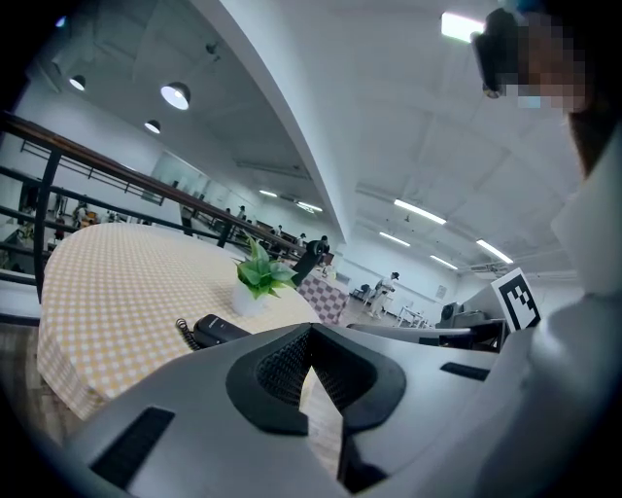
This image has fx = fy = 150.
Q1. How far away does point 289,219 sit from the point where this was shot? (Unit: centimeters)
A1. 633 centimeters.

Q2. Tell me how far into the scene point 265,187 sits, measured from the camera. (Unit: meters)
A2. 6.66 meters.

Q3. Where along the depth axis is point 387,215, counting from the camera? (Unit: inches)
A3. 192 inches.

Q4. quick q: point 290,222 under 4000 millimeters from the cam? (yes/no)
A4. No.

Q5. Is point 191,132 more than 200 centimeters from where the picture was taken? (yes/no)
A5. Yes.

